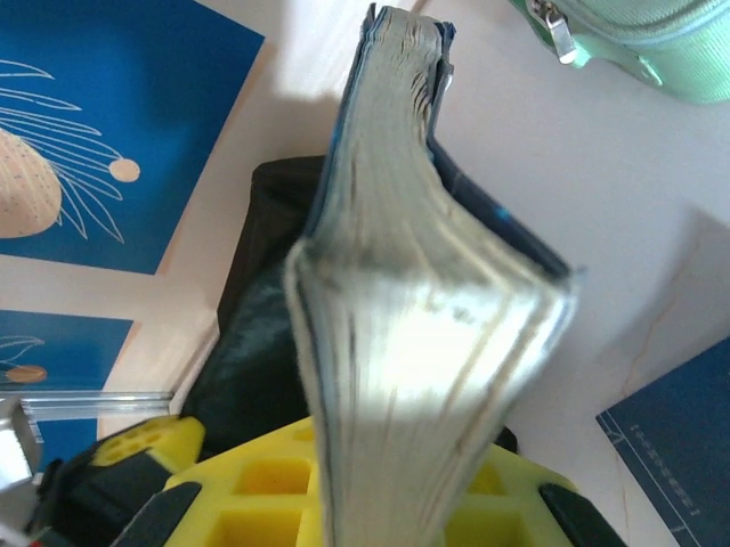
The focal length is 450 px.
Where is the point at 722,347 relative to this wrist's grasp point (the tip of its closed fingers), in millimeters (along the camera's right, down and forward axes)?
(185, 5, 135)

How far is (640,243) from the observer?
27.9 centimetres

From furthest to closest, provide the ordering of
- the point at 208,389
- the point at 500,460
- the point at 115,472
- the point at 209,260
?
the point at 209,260, the point at 208,389, the point at 115,472, the point at 500,460

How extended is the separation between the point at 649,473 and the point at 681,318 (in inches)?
3.54

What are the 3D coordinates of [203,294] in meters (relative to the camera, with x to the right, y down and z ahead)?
(-0.278, 0.040, 0.785)

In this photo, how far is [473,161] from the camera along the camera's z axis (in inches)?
15.59

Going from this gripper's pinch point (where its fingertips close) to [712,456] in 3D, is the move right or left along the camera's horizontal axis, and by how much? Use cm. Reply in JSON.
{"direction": "right", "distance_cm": 17.9}

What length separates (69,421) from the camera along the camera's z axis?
34.62 inches

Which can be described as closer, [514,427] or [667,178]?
[667,178]

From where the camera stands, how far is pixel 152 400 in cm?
97.9

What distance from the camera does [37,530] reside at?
24.4 centimetres

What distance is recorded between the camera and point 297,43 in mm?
508

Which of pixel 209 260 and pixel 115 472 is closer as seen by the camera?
pixel 115 472

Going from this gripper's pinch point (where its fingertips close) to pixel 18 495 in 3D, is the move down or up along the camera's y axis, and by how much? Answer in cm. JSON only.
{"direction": "down", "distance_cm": 9.3}

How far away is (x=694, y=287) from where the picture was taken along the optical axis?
25.3 centimetres

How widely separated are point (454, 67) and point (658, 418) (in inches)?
13.58

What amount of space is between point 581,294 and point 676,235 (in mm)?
66

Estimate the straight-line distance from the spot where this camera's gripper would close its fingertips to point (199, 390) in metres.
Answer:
0.256

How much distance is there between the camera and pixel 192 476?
0.217 ft

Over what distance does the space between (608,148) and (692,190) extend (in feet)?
0.204

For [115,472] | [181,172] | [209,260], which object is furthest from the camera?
[209,260]

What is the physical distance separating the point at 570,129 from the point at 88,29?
458mm

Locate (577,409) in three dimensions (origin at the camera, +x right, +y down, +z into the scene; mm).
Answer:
(143, 91, 294)

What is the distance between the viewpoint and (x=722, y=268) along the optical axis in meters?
0.244

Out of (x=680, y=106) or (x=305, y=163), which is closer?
(x=680, y=106)

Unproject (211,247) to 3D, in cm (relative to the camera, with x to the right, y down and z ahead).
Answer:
(-23.8, -3.8, 70.8)
